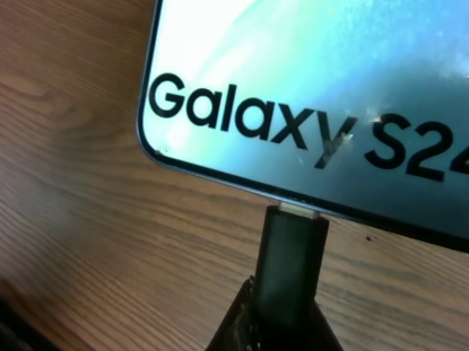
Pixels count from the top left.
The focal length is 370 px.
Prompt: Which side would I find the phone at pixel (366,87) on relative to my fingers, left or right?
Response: Right.

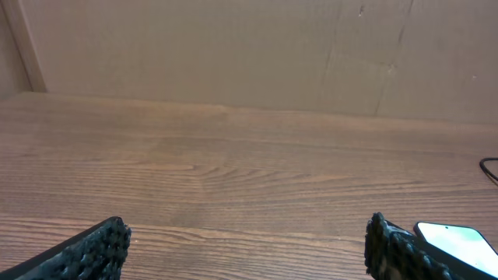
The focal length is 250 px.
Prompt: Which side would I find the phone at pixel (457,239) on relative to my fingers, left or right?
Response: Right.

